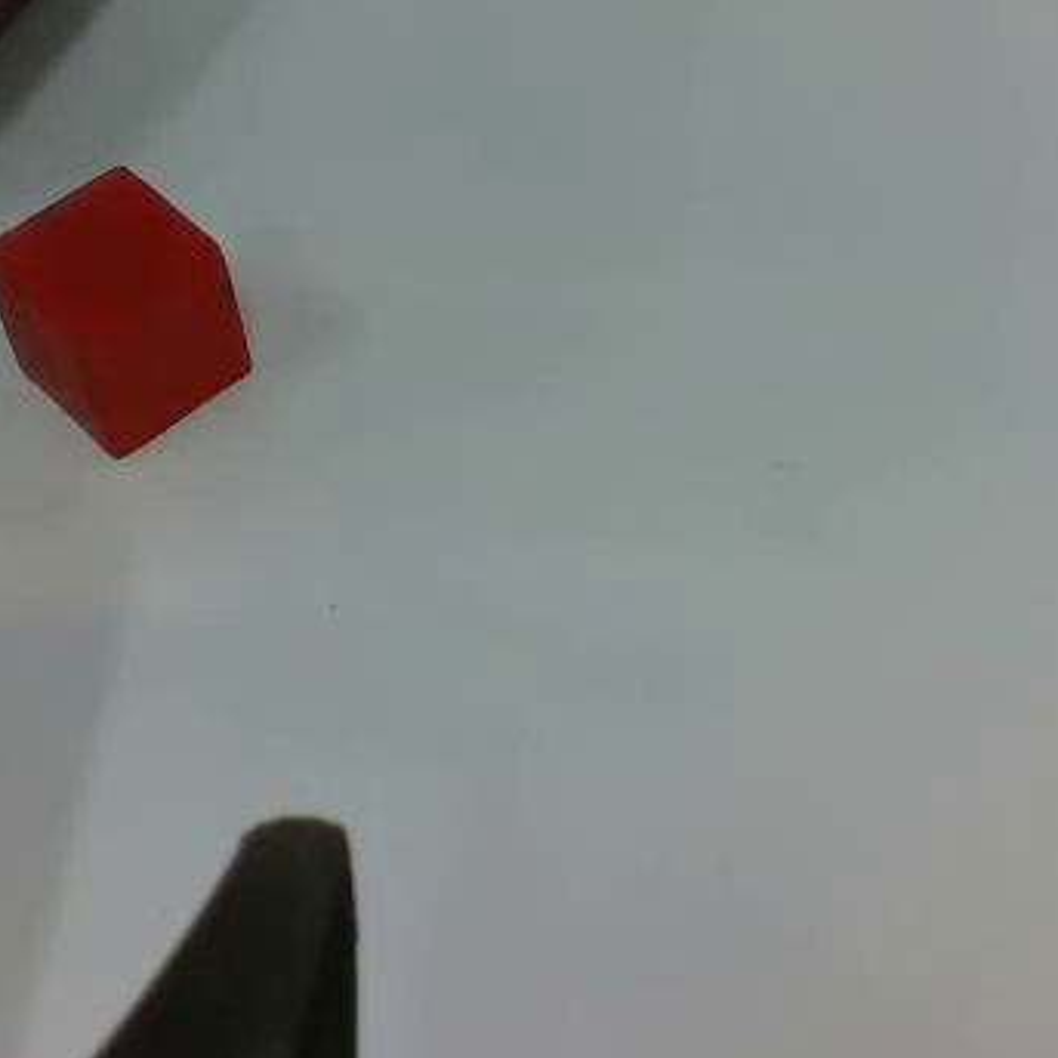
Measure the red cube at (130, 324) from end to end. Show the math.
Real span: about 6.5 cm
Opposite edges: (59, 204), (183, 413)
Span in pixels = sqrt((183 - 59)^2 + (413 - 204)^2) = 243 px
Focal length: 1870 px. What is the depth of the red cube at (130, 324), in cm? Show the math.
Distance = focal length * real span / span in pixels = 1870 * 6.5 / 243 = 50.0 cm
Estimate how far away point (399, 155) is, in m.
0.582
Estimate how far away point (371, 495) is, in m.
0.495
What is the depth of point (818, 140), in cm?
57.0
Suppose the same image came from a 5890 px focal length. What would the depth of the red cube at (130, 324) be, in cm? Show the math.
Distance = focal length * real span / span in pixels = 5890 * 6.5 / 243 = 157.6 cm
